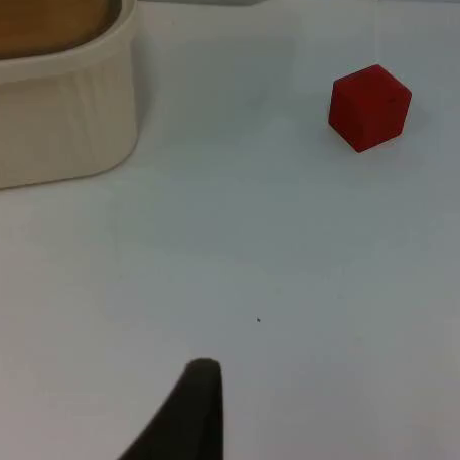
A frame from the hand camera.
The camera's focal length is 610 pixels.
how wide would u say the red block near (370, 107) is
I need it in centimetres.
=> I'd put it at 7.9 cm.
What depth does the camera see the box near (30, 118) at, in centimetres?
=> 47.1 cm, roughly.
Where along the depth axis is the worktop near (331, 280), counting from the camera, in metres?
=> The worktop near (331, 280) sits about 0.474 m away.
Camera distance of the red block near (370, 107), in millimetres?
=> The depth is 535 mm.
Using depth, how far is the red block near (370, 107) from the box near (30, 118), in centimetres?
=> The distance is about 28.1 cm.
